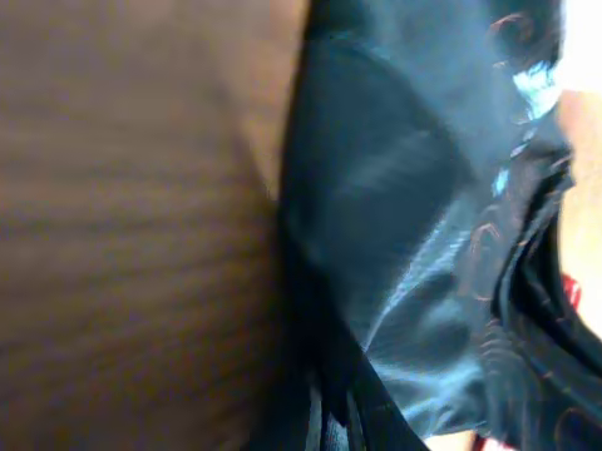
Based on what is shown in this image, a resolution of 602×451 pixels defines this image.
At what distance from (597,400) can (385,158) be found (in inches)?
13.80

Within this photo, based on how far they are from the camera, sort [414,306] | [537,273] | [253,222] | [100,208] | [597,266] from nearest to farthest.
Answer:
[100,208], [253,222], [414,306], [537,273], [597,266]

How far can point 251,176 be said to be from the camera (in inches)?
2.67

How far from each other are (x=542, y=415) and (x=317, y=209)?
0.338m

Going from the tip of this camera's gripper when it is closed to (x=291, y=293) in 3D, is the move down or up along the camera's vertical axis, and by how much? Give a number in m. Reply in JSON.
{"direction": "up", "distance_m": 0.020}

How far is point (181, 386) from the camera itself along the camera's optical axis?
0.066 metres

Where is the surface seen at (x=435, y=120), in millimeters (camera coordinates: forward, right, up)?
(116, 39, 30)

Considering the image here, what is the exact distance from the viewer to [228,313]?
0.071m

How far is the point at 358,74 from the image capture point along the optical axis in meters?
0.087

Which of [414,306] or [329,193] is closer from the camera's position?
[329,193]

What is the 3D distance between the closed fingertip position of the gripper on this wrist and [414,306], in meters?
0.062

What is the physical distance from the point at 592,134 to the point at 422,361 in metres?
0.657

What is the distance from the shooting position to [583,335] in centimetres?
36.0

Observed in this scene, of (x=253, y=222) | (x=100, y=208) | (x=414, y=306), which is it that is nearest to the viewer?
(x=100, y=208)

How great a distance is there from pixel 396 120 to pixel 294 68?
3.8 centimetres

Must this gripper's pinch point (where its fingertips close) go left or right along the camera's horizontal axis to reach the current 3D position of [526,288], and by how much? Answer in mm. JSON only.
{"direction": "right", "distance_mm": 212}

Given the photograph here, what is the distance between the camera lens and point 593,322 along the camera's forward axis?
0.639 m

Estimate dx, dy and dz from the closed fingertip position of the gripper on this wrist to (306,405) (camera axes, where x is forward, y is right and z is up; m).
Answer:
(-0.028, -0.006, 0.004)

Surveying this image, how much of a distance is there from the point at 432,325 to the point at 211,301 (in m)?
0.118

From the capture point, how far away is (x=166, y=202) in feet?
0.184

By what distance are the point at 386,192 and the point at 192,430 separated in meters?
0.067

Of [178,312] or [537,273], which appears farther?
[537,273]

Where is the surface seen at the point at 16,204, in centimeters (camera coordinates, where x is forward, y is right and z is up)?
(4.2, -2.8, 0.2)

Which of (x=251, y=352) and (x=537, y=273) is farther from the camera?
(x=537, y=273)

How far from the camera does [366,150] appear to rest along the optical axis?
94 mm

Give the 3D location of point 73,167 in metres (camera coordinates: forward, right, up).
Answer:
(0.046, -0.024, 0.006)

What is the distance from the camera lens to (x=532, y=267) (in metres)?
0.386
